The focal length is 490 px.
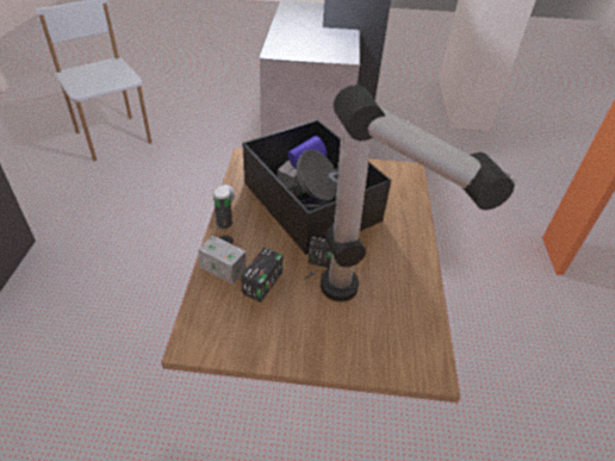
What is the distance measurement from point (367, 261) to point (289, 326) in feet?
1.091

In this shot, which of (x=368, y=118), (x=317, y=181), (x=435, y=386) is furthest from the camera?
(x=317, y=181)

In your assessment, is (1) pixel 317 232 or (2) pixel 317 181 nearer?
(1) pixel 317 232

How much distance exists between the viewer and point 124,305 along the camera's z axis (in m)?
2.329

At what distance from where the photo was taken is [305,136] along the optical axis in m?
1.730

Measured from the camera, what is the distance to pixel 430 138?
971 mm

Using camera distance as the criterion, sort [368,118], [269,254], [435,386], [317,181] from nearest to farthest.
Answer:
[368,118]
[435,386]
[269,254]
[317,181]

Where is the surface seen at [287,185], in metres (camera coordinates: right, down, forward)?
(-0.067, -0.155, 1.666)

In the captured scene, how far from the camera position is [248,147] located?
1612 millimetres

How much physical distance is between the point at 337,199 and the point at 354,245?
0.451 feet

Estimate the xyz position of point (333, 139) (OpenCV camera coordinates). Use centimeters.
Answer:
(8.7, -31.0, 167.4)

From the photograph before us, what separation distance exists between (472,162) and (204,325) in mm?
769

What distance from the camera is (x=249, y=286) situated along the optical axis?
1313 mm

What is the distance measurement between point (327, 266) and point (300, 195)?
11.09 inches

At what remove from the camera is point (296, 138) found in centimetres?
171.1

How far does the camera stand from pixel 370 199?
148.2 cm

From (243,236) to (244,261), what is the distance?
14.9 centimetres

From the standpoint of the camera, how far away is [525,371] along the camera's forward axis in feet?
7.213

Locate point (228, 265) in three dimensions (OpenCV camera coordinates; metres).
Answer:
(-0.216, 0.094, 1.330)

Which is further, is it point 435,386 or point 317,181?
point 317,181

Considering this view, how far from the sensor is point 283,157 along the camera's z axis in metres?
1.733

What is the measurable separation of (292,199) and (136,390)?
1.179 meters

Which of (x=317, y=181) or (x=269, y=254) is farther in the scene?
(x=317, y=181)
